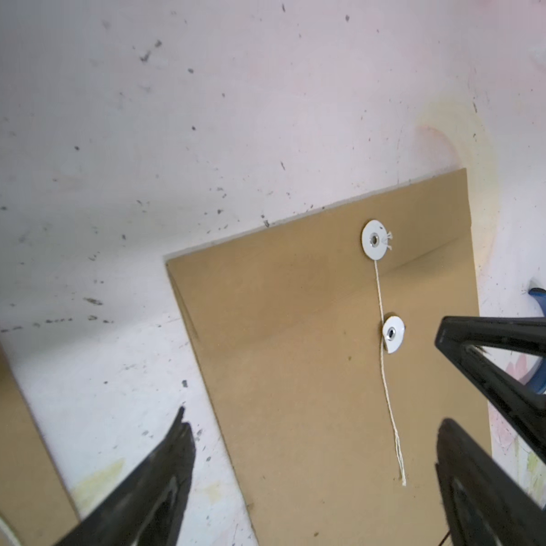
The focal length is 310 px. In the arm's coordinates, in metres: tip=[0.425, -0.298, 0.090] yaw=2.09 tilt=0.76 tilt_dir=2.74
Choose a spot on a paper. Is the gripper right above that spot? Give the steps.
Paper: pixel (396, 440)
Where the gripper would land: (234, 373)
Offset right in the image ≈ 0.122 m
Offset up in the image ≈ -0.074 m
Image right, in the arm's axes = (cos(yaw), sin(yaw)) = (cos(2.09), sin(2.09)) = (-0.496, 0.868)
Image up, in the arm's axes = (-sin(yaw), cos(yaw)) = (-0.868, -0.496)
Move = offset right × image right + offset up × image up = 0.122 × (-0.496, 0.868) + (-0.074) × (-0.868, -0.496) = (0.004, 0.143) m
New position = tip + move = (0.425, -0.298) + (0.004, 0.143) = (0.429, -0.155) m
Length of the move = √(0.004² + 0.143²) = 0.143 m
Lined up (within 0.02 m)? 0.143 ≥ 0.02, so no
